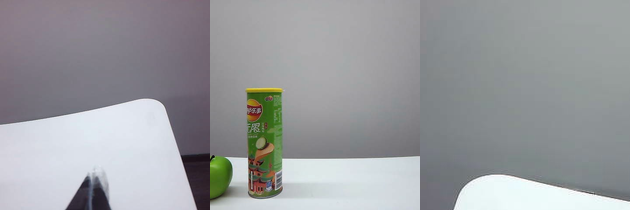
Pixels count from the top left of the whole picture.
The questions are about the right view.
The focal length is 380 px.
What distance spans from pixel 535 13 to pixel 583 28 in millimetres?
95

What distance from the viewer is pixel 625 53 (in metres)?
0.750

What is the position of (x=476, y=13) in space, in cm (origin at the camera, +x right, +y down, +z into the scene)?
(-8.8, -17.0, 74.8)

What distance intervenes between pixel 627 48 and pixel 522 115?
26.6 cm

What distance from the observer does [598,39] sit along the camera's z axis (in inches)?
29.27

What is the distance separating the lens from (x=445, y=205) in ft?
3.219

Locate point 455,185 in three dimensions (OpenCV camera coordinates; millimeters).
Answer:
(-164, 196, 951)

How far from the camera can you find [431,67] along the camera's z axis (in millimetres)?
811

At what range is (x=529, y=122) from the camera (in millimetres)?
849

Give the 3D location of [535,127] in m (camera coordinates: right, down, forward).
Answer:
(0.022, 0.051, 0.853)

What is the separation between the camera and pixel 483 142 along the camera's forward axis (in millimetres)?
885

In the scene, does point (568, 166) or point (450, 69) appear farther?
point (568, 166)

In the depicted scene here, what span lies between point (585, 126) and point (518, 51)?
0.222 meters

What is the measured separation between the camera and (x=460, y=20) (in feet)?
2.486

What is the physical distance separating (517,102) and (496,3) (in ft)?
0.679

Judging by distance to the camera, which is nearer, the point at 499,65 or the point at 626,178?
the point at 499,65

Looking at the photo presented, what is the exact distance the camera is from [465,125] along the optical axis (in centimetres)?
86.8

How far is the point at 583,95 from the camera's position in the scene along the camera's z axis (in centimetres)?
80.4

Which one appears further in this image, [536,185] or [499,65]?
[499,65]

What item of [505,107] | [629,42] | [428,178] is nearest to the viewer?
[629,42]

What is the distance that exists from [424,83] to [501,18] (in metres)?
0.215

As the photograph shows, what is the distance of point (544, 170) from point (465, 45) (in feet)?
1.109

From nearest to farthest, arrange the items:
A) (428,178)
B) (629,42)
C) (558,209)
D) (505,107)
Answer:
1. (558,209)
2. (629,42)
3. (505,107)
4. (428,178)
